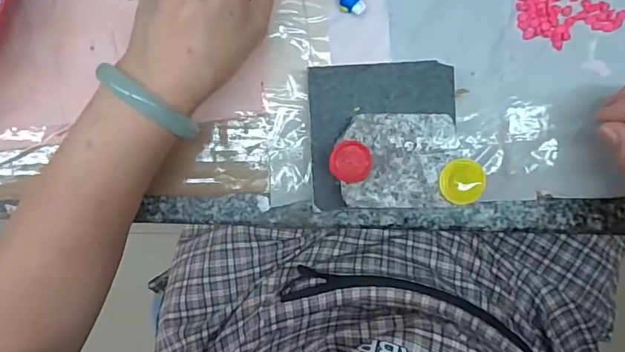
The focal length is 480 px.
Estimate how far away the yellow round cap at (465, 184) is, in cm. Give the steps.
Endpoints: (437, 181), (486, 181)
Physical size ≈ 3.1 cm
Apparent size = 486 - 437 = 49 px
Distance = focal length × physical size / apparent size = 480 × 3.1 / 49 = 30.4 cm
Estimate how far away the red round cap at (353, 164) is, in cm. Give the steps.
Endpoints: (328, 161), (373, 161)
Physical size ≈ 2.8 cm
Apparent size = 373 - 328 = 45 px
Distance = focal length × physical size / apparent size = 480 × 2.8 / 45 = 29.9 cm
